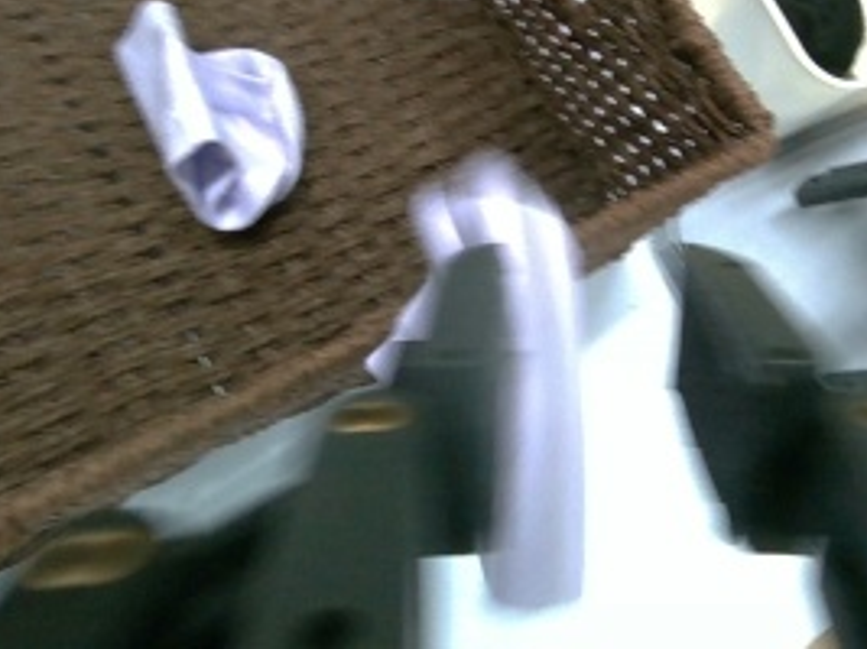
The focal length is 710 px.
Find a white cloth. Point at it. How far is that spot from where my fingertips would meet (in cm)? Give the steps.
Where the fingertips would meet: pixel (584, 306), depth ≈ 11.4 cm
White cloth: pixel (222, 144), depth ≈ 25.2 cm
Ahead = object depth - fingertip depth = 25.2 - 11.4 = 13.8 cm
Right of the fingertips ≈ -11.8 cm
Down from the fingertips ≈ -4.9 cm
Total distance = sqrt(ahead^2 + right^2 + down^2) = sqrt(13.8^2 + (-11.8)^2 + (-4.9)^2) = 18.8 cm
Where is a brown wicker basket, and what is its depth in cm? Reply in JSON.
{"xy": [76, 335], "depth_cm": 25.8}
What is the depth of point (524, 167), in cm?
33.4
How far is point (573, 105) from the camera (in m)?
0.324
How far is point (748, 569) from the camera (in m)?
0.310
